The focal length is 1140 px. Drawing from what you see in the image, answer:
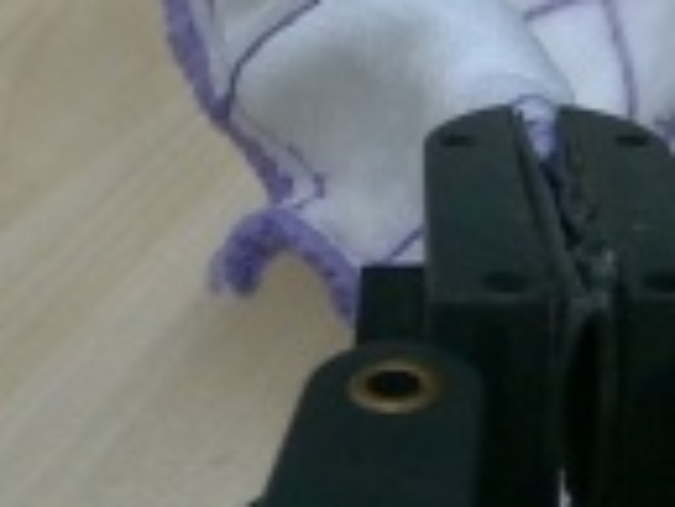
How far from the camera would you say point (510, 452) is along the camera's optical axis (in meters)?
0.08

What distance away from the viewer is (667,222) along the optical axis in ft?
0.28

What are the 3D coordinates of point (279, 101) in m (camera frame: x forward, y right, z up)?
(0.163, -0.008, 0.022)

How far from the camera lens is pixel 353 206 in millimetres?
167

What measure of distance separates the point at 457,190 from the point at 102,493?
5.20 inches

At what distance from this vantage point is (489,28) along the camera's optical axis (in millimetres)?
142

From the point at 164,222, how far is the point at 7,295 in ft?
0.11

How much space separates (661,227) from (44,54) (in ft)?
0.64

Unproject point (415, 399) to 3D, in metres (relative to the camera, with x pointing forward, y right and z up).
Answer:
(0.071, 0.005, -0.009)

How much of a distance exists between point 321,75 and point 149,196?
0.09 m

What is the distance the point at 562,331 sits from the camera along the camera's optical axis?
0.265 feet

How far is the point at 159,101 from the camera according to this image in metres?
0.25

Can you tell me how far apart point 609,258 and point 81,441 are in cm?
14.8

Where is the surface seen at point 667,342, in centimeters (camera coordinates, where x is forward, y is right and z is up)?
(7.7, 2.3, -0.6)

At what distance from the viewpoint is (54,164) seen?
0.24 metres

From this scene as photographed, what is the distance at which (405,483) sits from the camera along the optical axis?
0.06 meters

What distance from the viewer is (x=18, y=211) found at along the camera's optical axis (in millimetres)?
236
